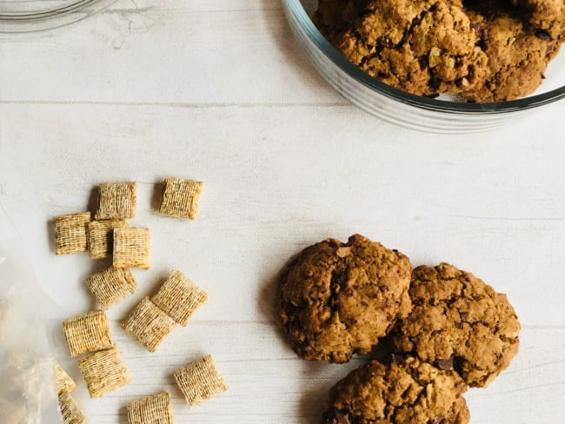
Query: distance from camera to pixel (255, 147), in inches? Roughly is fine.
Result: roughly 19 inches
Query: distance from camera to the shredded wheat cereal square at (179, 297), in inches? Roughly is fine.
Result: roughly 19 inches
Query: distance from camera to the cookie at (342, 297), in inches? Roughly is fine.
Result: roughly 18 inches
